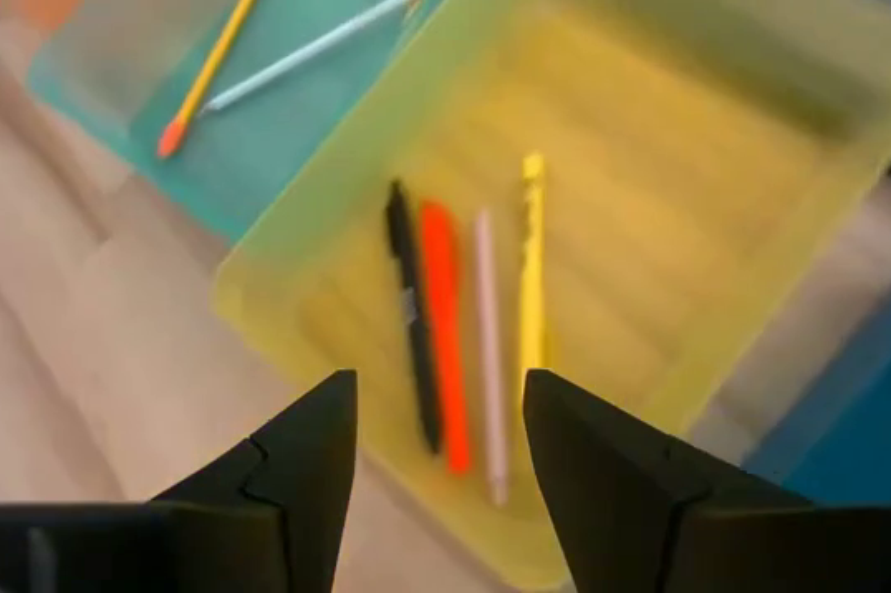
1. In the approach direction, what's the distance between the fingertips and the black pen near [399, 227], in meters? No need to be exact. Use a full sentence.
For the fingertips to be even with the black pen near [399, 227], the arm must advance 0.19m.
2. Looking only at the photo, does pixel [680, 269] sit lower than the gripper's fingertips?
No.
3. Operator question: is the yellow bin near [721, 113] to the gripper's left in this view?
No.
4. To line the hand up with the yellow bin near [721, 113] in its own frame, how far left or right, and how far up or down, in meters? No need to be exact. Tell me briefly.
Move 0.16m to the right and 0.05m up.
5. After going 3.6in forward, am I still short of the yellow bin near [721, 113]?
Yes.
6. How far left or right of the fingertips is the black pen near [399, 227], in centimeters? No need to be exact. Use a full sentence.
For the fingers to line up with the black pen near [399, 227], the hand should shift 1cm to the left.
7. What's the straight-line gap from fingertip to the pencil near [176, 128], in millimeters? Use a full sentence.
The gap from the gripper tips to the pencil near [176, 128] is around 314mm.
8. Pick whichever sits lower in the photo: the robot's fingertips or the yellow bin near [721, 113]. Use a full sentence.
The robot's fingertips are lower in the photo.
